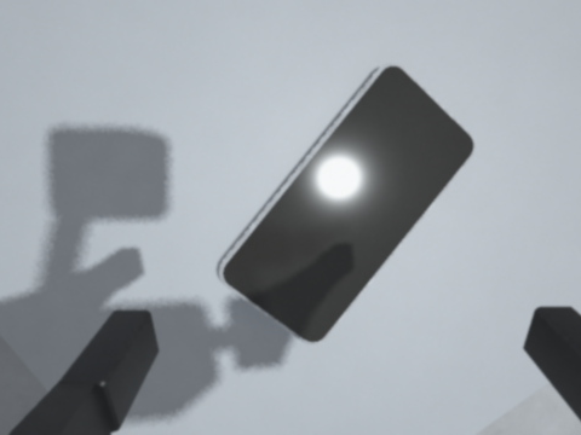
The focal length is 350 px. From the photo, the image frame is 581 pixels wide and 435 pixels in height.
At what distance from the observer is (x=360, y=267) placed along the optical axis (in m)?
0.188

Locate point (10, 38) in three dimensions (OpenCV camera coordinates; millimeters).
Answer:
(-127, -82, 164)

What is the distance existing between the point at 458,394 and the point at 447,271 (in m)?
0.080

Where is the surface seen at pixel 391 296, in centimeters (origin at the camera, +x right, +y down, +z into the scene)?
(5.9, 4.6, 20.0)

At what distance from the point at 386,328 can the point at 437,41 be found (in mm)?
163

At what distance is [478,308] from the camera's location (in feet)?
0.683

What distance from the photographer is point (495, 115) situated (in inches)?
7.70

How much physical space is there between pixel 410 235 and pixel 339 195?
0.051 m

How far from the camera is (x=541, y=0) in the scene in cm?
19.1

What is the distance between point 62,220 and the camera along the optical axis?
0.576ft

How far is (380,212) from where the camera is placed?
185 mm

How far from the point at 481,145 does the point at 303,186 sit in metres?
0.108

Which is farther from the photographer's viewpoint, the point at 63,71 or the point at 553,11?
the point at 553,11

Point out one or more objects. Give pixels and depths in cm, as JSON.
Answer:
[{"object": "phone", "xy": [349, 206], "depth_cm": 18.3}]

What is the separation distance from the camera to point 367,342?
202mm

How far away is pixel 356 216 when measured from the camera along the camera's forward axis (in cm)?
18.4
